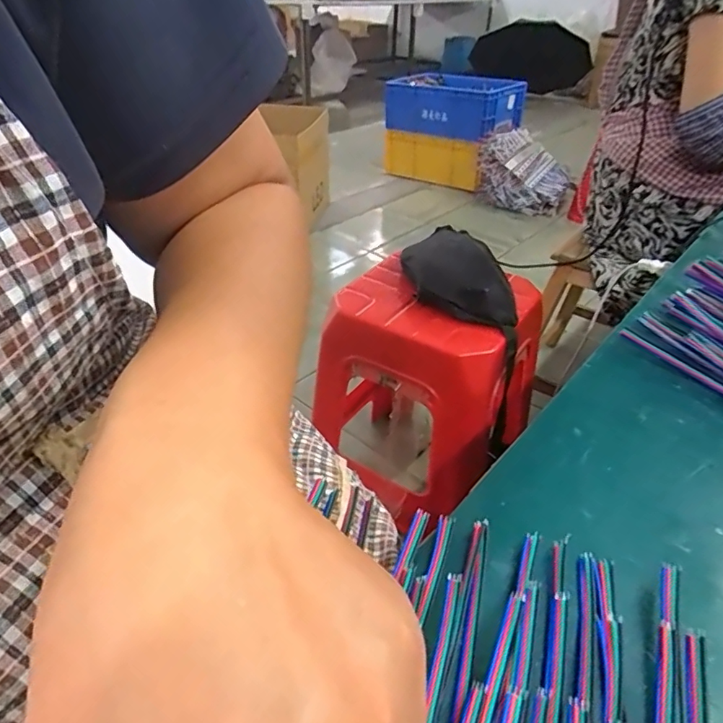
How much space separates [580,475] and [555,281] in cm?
96.2

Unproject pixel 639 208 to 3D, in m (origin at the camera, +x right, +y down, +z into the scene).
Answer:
(0.506, -0.278, 0.947)

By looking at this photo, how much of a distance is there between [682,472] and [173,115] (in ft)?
0.910

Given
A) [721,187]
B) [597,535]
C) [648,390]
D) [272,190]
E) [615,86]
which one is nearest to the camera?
[597,535]

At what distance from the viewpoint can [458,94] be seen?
8.025ft

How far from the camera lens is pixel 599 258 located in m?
1.044

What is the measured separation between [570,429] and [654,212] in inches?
32.74

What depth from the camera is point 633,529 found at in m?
0.227

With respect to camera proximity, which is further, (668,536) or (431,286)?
(431,286)

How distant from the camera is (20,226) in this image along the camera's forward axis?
13.1cm

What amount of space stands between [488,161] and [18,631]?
8.545ft

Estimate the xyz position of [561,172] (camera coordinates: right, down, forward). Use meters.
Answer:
(0.908, -0.859, 2.362)

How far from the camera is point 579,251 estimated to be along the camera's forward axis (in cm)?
105.7

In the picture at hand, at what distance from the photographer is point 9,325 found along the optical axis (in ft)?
0.441

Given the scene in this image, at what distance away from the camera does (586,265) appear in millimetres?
1039

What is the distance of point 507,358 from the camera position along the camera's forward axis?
76.7 centimetres

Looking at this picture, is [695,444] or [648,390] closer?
[695,444]

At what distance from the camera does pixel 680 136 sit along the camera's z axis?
832 mm

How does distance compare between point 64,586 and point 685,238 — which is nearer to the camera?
point 64,586

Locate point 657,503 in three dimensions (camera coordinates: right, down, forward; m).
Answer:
(0.137, 0.066, 0.241)

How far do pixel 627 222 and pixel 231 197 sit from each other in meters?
0.948

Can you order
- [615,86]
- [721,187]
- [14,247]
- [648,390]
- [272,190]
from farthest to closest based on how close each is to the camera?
[615,86], [721,187], [648,390], [272,190], [14,247]

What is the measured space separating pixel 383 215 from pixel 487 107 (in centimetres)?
68.9
